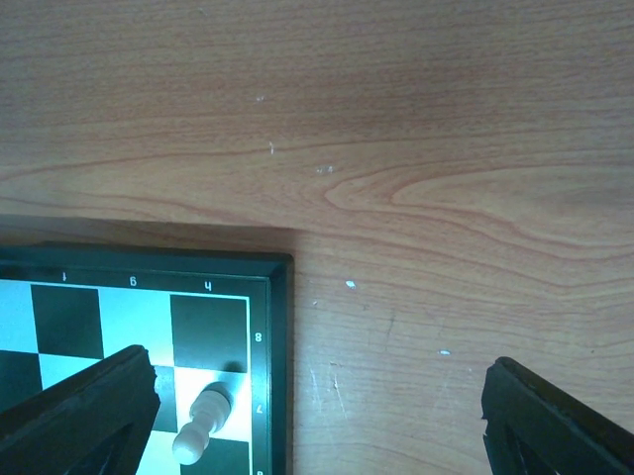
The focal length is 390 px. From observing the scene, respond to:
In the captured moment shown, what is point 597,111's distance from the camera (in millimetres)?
136

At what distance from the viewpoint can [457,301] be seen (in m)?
0.15

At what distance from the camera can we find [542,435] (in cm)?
6.8

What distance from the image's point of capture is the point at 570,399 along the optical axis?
6.9 cm

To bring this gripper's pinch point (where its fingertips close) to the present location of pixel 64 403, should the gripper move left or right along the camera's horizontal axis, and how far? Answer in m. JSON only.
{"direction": "left", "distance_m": 0.042}

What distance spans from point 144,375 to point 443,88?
0.436 feet

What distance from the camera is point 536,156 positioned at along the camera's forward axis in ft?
0.46

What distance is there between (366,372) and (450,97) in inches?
4.56

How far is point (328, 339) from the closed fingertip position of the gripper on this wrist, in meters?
0.07

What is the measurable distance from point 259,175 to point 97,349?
101 millimetres

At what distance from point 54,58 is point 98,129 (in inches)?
1.31

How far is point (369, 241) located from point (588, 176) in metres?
0.08

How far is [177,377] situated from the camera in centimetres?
16.0

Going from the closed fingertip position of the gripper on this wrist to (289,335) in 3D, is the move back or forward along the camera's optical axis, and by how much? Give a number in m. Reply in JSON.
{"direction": "forward", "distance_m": 0.063}

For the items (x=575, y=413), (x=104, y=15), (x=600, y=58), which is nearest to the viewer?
(x=575, y=413)

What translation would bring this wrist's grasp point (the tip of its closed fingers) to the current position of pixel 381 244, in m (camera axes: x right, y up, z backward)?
(0.025, 0.031, -0.060)

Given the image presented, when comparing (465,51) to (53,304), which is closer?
(465,51)

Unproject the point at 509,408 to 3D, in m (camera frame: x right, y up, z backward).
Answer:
(0.040, -0.035, -0.079)

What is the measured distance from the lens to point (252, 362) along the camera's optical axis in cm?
15.5

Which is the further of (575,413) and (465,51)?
(465,51)

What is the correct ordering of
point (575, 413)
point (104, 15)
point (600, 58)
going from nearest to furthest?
point (575, 413) < point (600, 58) < point (104, 15)

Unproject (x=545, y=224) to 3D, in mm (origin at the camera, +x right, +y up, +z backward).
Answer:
(86, 5, -145)

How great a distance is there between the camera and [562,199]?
143 millimetres

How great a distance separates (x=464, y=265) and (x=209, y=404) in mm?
115

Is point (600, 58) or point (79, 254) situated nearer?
point (600, 58)

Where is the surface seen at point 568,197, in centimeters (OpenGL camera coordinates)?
(9.3, 1.5, -14.2)

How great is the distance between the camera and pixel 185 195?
163mm
